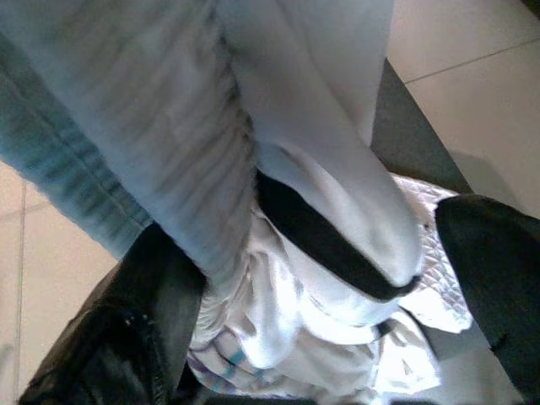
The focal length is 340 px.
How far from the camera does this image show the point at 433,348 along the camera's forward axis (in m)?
0.336

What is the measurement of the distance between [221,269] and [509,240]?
6.9cm

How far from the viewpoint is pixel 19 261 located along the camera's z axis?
93.4 cm

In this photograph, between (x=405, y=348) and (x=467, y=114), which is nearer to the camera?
(x=405, y=348)

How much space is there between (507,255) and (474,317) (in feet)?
0.068

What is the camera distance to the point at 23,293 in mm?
898

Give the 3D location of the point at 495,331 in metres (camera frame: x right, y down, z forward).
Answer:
(0.053, 0.032, 0.079)

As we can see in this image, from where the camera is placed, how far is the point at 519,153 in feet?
2.862

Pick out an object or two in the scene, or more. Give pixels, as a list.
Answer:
- white black-trimmed fabric [321, 211]

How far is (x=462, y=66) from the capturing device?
3.170 ft

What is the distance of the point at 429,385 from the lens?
326 millimetres

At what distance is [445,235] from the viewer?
9.8cm

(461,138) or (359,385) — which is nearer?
(359,385)

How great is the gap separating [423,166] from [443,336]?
23.9cm

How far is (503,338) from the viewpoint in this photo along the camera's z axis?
0.077m

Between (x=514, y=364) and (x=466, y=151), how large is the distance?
0.949 metres

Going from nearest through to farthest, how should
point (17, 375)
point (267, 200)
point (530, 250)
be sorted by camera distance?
point (530, 250)
point (267, 200)
point (17, 375)

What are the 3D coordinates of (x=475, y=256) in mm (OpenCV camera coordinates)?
(53, 15, 87)
